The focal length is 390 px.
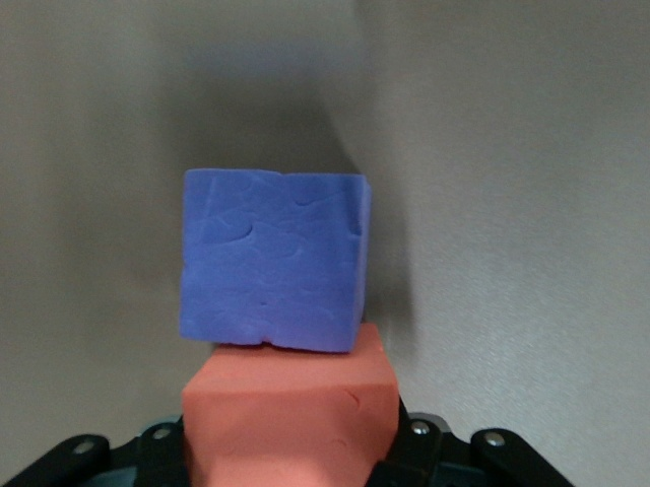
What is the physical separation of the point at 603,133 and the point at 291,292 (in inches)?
5.86

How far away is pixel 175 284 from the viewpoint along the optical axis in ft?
0.635

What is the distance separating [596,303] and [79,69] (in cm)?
26.8

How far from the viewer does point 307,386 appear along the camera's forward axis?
0.107 m

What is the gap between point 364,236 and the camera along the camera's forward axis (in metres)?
0.139

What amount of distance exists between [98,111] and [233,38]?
0.078m

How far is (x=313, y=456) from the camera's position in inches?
4.17

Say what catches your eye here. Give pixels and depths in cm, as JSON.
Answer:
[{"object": "orange block", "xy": [288, 416], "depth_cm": 10.5}]

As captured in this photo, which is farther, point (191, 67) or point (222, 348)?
point (191, 67)

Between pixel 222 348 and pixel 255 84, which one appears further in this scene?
pixel 255 84

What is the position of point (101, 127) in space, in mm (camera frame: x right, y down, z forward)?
(-114, -59, 196)

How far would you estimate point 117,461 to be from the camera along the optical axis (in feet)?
0.349

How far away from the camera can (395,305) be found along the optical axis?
181 mm

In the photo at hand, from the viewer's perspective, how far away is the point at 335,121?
180mm

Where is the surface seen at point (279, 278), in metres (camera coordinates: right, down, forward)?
(-0.015, 0.011, 0.126)

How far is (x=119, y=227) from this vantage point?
0.197 m

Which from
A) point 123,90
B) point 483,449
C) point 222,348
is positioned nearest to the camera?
point 483,449

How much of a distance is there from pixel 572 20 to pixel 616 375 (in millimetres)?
154
